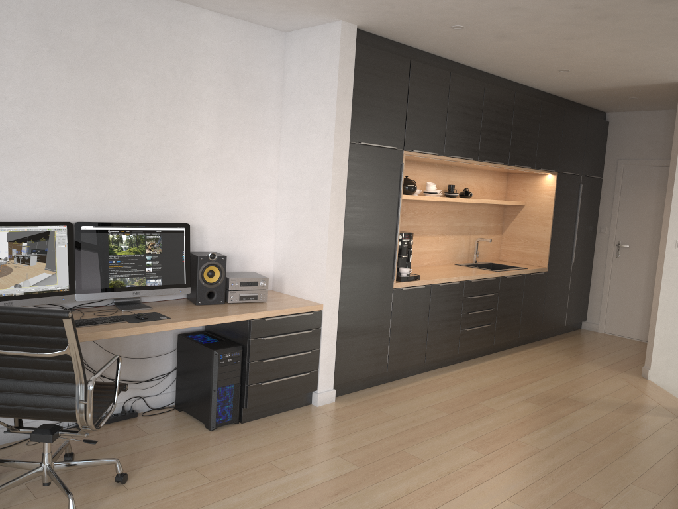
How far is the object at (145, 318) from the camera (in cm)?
344.6
